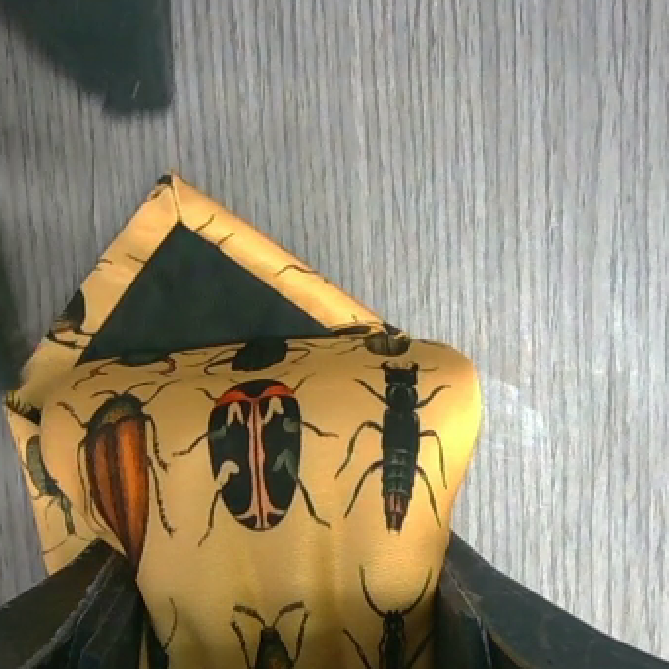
With respect to the gripper tips, the lateral displacement of the yellow fabric at x=132, y=450 is 2.0 centimetres to the left.
The camera is separated from the yellow fabric at x=132, y=450 by 10.5 centimetres.
